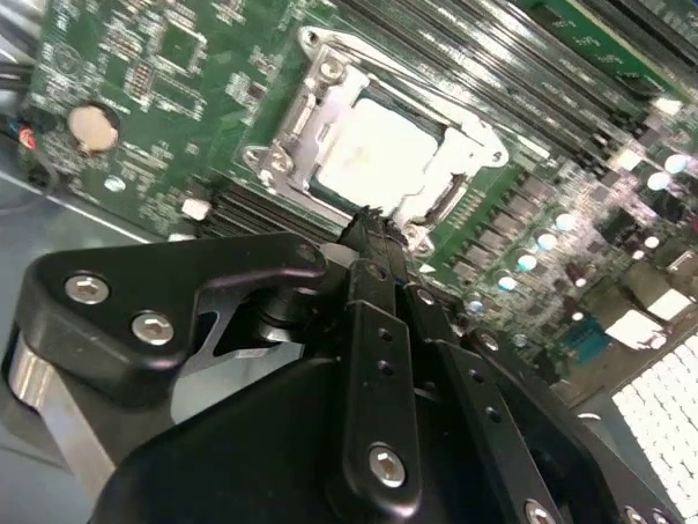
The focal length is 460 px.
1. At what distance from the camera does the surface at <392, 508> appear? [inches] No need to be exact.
The surface at <392, 508> sits about 2 in away.
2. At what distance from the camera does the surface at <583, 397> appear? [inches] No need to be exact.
The surface at <583, 397> sits about 10 in away.
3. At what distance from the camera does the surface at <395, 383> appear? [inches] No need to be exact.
The surface at <395, 383> sits about 3 in away.
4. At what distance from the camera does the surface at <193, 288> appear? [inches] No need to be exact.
The surface at <193, 288> sits about 3 in away.
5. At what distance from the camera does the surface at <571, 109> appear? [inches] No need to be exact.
The surface at <571, 109> sits about 8 in away.
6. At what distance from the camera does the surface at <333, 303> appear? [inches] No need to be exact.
The surface at <333, 303> sits about 4 in away.
